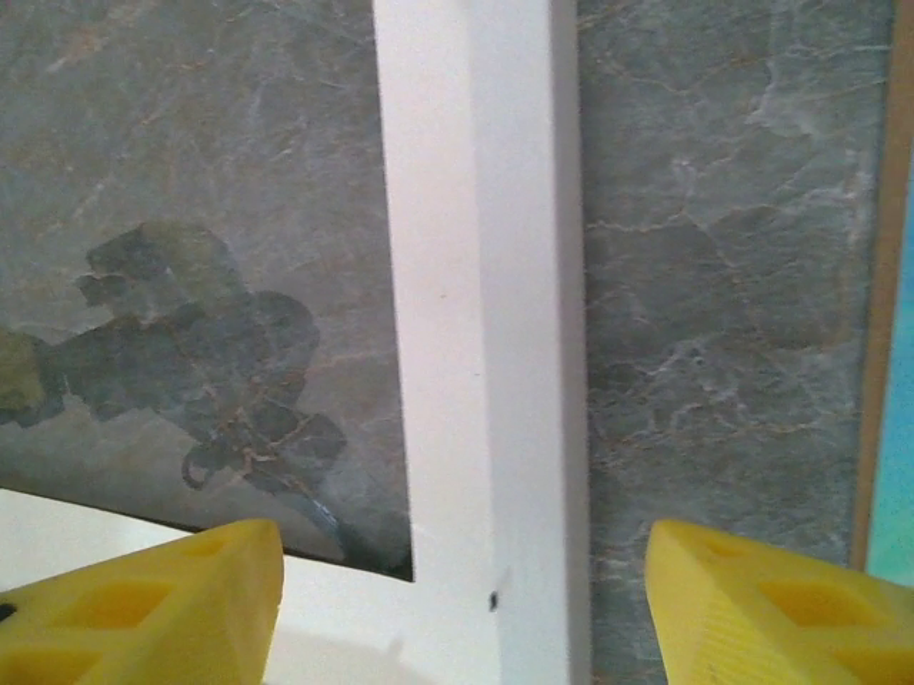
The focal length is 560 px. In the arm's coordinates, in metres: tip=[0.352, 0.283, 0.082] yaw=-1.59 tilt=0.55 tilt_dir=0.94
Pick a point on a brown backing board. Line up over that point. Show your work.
Brown backing board: at (877, 356)
Going straight down, the gripper lands at: (546, 463)
Error right in the image ≈ 0.064 m
Error up in the image ≈ 0.028 m
Image right, in the arm's axes = (cos(yaw), sin(yaw)) = (cos(-1.59), sin(-1.59)) = (-0.019, -1.000)
Image up, in the arm's axes = (-sin(yaw), cos(yaw)) = (1.000, -0.019)
Move = error right × image right + error up × image up = 0.064 × (-0.019, -1.000) + 0.028 × (1.000, -0.019) = (0.027, -0.065) m
Target = tip + move = (0.352, 0.283) + (0.027, -0.065) = (0.379, 0.218) m
Distance to move = √(0.027² + (-0.065)²) = 0.070 m
Already lined up (within 0.02 m)? 0.070 ≥ 0.02, so no
